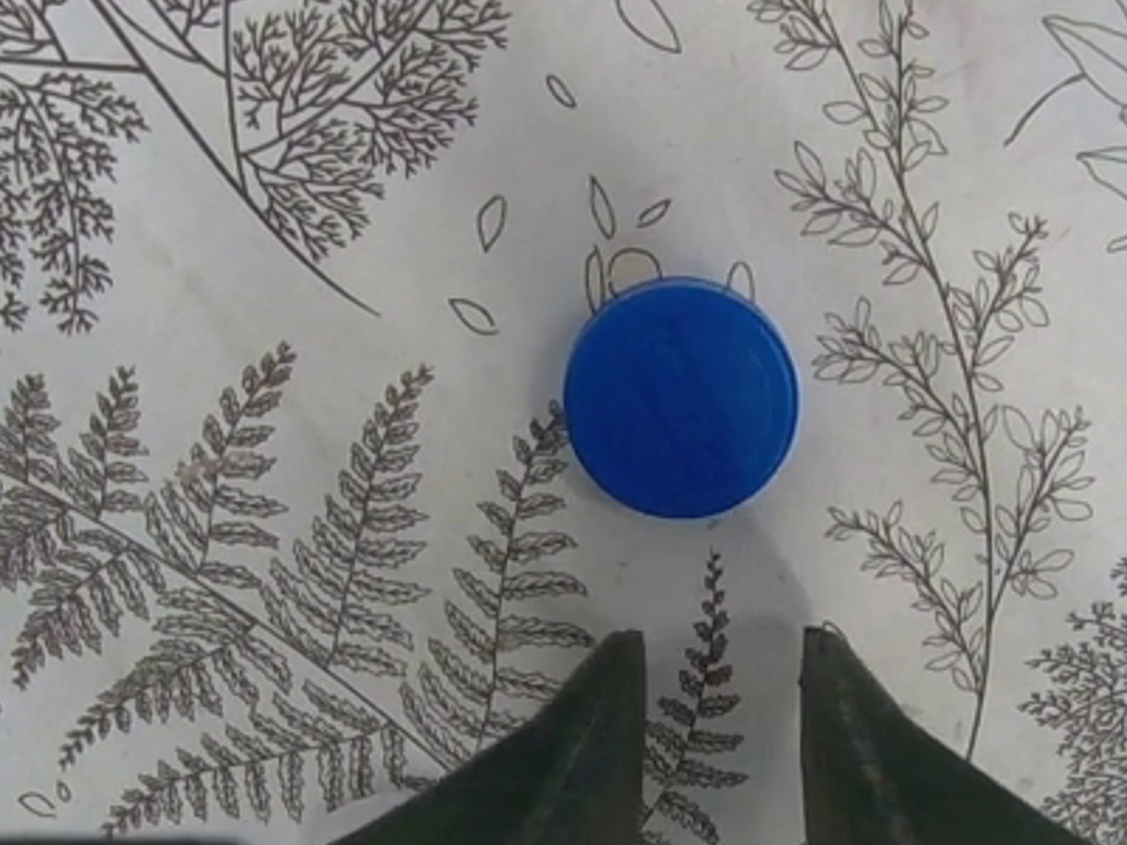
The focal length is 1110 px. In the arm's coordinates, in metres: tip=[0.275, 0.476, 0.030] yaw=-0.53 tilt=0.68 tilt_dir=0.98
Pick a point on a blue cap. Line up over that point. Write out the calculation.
Blue cap: pixel (680, 381)
Where the gripper would land: (721, 639)
Gap right in the picture ≈ -0.005 m
Gap up in the picture ≈ 0.036 m
Picture right, in the arm's axes = (cos(yaw), sin(yaw)) = (cos(-0.53), sin(-0.53)) = (0.863, -0.506)
Picture up, in the arm's axes = (-sin(yaw), cos(yaw)) = (0.506, 0.863)
Move = gap right × picture right + gap up × picture up = -0.005 × (0.863, -0.506) + 0.036 × (0.506, 0.863) = (0.014, 0.034) m
Goal = tip + move = (0.275, 0.476) + (0.014, 0.034) = (0.289, 0.510) m
Length of the move = √(0.014² + 0.034²) = 0.037 m
Lined up before moving (within 0.02 m)? 0.037 ≥ 0.02, so no
